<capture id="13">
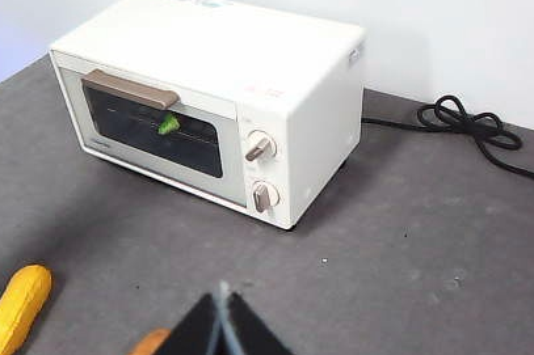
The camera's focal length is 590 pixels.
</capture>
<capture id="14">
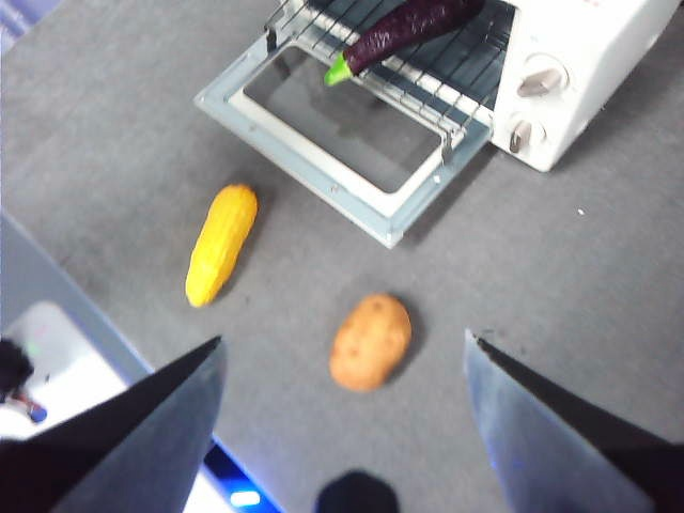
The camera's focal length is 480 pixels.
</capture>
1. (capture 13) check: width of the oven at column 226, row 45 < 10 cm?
no
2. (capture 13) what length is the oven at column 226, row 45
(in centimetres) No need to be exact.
about 42 cm
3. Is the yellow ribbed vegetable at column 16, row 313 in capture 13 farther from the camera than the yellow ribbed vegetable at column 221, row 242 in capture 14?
yes
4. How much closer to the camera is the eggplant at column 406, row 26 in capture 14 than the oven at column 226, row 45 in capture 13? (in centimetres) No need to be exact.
28 cm
